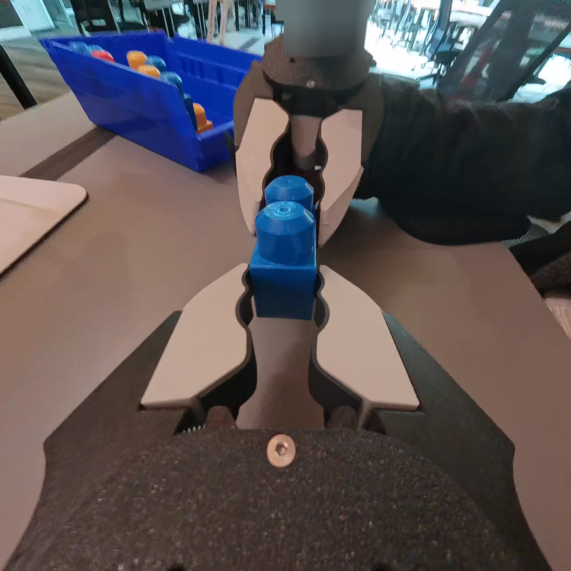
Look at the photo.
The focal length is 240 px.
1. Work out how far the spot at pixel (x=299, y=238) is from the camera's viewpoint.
Around 104 millimeters
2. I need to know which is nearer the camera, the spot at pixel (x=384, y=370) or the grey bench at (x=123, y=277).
The spot at pixel (x=384, y=370)
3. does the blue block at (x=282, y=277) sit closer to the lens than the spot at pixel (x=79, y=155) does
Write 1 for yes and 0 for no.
1
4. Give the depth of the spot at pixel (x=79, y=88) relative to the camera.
Around 358 millimeters
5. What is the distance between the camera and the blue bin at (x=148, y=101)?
Around 291 millimeters
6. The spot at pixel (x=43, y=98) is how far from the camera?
Around 2291 millimeters
